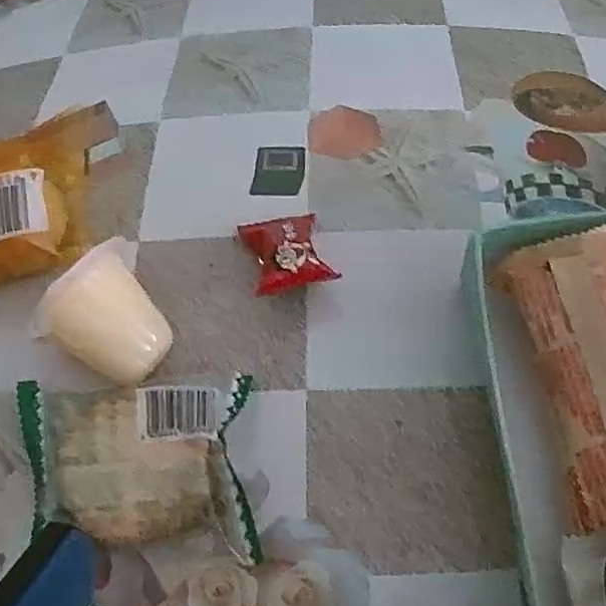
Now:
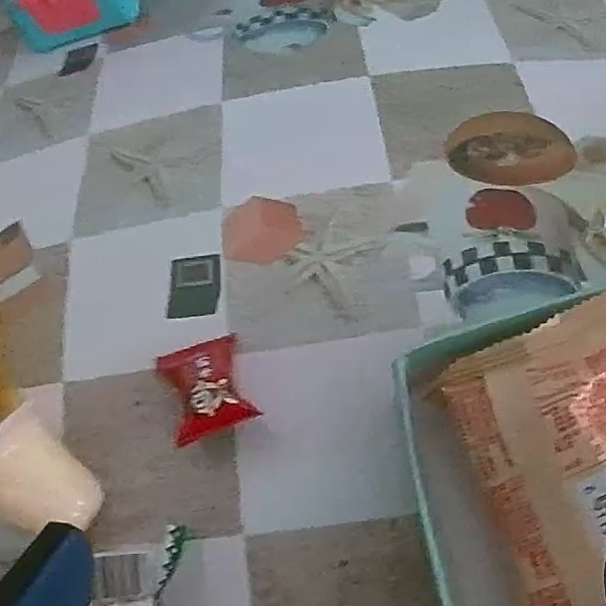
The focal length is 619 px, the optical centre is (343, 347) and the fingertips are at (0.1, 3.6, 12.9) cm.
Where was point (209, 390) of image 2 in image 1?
[294, 250]
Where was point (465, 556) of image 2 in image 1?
[518, 420]
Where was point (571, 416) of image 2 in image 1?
out of view
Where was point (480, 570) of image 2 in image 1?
[531, 431]
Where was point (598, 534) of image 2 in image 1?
out of view
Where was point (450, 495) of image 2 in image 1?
[509, 362]
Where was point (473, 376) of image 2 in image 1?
[536, 261]
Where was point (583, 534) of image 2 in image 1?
out of view
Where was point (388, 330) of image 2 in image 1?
[455, 228]
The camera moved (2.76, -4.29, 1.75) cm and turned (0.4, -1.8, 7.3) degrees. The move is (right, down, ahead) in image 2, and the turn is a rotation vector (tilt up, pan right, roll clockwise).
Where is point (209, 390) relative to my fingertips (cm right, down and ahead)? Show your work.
In image 1: (294, 250)
Lens distortion: small
Without the rotation = (294, 250) rotated by (-0.4, 1.8, -7.3) degrees = (302, 260)
Parallax in y = 260 - 390 = -130 px
Pixels from centre = 260 - 347 = -87 px
Depth = (focal length * move down - pixels from centre * move ahead) / parallax = (619 * (-4.29) - (-87) * 1.75) / (-130) = (-2655.51 - (-152.25)) / (-130) = -2503.26 / (-130) = 19.3 cm
Right of the camera = (x - centre x) * depth / focal length = (209 - 343) * 19.3 / 619 = -4.2 cm
Down from the camera = (y - centre y) * depth / focal length = (390 - 347) * 19.3 / 619 = 1.3 cm
From the fingertips = (right, down, depth) - fingertips = (-4.2, 1.3, 19.3) - (0.1, 3.6, 12.9) = (-4.3, -2.3, 6.4) cm
Between the fingers? no
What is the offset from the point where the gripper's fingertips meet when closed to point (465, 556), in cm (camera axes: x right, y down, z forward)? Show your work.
In image 1: (518, 420)
Lens distortion: significant, but it mostly cancels in the depth
Without the rotation = (518, 420) rotated by (-0.4, 1.8, -7.3) degrees = (548, 401)
Parallax in y = 401 - 556 = -155 px
Pixels from centre = 401 - 347 = 54 px
Depth = (focal length * move down - pixels from centre * move ahead) / parallax = (619 * (-4.29) - 54 * 1.75) / (-155) = (-2655.51 - 94.5) / (-155) = -2750.01 / (-155) = 17.7 cm
Right of the camera ≈ 3.7 cm
Down from the camera ≈ 6.3 cm
From the fingertips = (right, down, depth) - fingertips = (3.7, 6.3, 17.7) - (0.1, 3.6, 12.9) = (3.6, 2.7, 4.8) cm
Between the fingers? no
